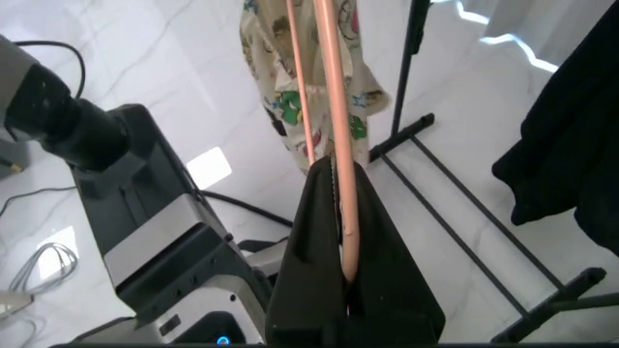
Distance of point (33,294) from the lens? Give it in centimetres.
113.8 centimetres from the camera.
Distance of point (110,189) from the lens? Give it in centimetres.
44.0 centimetres from the camera.
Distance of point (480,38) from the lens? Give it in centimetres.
137.5 centimetres from the camera.
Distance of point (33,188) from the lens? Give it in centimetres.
134.8 centimetres from the camera.
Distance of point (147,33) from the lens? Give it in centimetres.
171.8 centimetres from the camera.
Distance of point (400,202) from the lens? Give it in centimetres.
113.0 centimetres from the camera.
